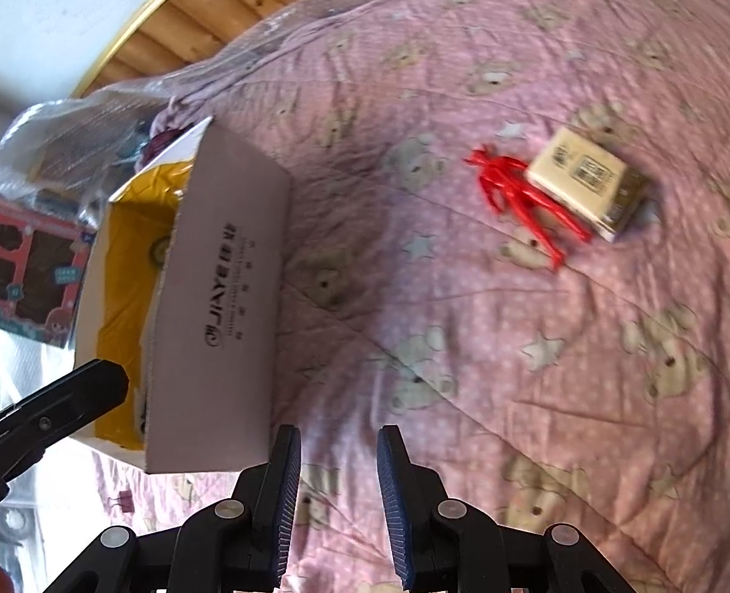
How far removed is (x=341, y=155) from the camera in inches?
14.59

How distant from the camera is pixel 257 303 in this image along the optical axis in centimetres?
32.3

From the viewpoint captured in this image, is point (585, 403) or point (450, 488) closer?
point (585, 403)

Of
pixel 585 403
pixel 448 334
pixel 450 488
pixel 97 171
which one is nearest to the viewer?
pixel 585 403

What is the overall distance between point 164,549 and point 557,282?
0.252 meters

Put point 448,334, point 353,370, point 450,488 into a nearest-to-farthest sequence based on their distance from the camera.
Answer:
point 450,488 → point 448,334 → point 353,370

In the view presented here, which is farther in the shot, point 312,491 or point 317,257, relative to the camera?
point 317,257

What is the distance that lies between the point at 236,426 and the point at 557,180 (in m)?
0.300

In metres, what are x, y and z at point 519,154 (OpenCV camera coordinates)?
(0.125, -0.116, 0.274)

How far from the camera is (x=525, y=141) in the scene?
0.275 m

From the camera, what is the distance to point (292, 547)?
259 mm

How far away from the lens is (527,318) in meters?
0.236

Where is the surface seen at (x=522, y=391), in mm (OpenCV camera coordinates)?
(101, 58, 223)

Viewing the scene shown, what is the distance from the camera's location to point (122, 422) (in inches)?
14.73

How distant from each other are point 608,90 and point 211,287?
1.246 ft

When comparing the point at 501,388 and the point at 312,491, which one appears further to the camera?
the point at 312,491

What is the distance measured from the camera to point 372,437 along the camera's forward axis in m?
0.262

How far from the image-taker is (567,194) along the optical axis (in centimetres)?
22.3

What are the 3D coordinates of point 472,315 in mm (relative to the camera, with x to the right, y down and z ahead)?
(75, 12, 256)

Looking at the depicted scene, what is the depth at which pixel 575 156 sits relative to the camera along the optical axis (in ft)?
0.731

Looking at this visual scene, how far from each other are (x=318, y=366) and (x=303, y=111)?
1.065ft

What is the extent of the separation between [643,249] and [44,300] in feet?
3.328

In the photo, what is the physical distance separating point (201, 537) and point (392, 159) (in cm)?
33.2
